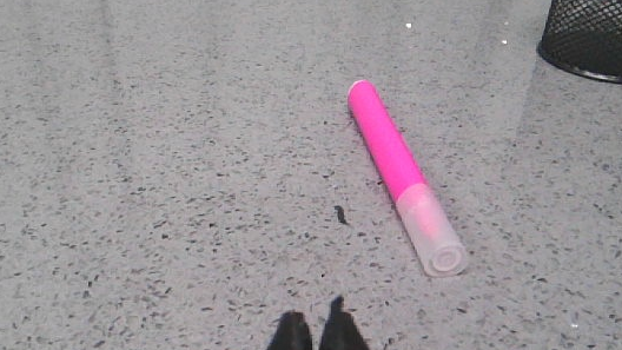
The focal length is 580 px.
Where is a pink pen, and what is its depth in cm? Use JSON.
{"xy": [431, 235], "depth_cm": 20.8}
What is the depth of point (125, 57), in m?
0.354
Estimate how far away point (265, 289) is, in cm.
19.3
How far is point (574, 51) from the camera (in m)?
0.350
